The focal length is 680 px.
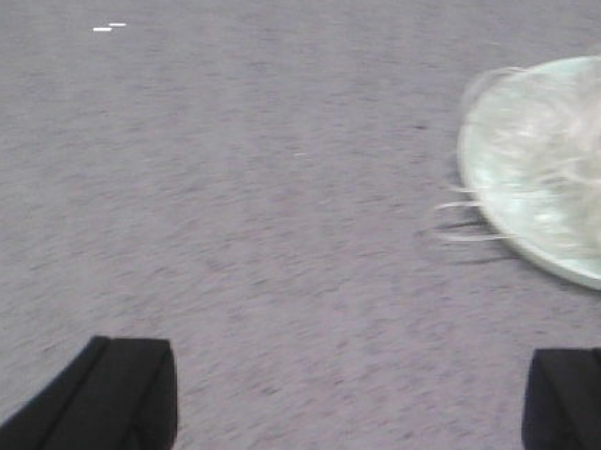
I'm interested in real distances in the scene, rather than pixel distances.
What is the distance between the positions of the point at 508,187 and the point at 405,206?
0.189ft

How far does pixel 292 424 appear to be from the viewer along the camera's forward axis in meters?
0.303

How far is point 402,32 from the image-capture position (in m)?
0.500

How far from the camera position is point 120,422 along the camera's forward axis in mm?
89

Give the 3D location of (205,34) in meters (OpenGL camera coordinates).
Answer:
(-0.071, 0.144, -0.526)

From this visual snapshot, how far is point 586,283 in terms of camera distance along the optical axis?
32.2 centimetres

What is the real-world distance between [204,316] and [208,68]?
21.5 centimetres

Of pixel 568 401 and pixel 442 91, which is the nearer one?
pixel 568 401

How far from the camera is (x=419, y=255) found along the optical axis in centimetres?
35.8

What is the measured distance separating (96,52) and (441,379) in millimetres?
362

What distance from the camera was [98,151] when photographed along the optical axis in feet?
1.460

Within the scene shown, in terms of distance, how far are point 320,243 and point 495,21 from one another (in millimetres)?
243

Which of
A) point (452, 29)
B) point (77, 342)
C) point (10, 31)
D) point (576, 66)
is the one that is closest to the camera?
point (77, 342)

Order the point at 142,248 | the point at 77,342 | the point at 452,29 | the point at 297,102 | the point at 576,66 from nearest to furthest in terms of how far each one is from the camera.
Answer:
the point at 77,342 < the point at 142,248 < the point at 576,66 < the point at 297,102 < the point at 452,29

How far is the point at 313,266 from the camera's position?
36.2cm

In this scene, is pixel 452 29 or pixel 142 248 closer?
pixel 142 248

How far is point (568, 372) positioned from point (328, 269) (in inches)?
10.39

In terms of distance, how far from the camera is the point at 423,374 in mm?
311

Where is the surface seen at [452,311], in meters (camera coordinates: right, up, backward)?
(0.075, -0.043, -0.332)

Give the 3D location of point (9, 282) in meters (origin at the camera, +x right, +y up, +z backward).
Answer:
(-0.154, -0.030, -0.379)

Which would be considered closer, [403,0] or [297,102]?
[297,102]

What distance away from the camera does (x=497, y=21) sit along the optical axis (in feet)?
1.630

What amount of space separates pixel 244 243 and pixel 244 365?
7.7cm
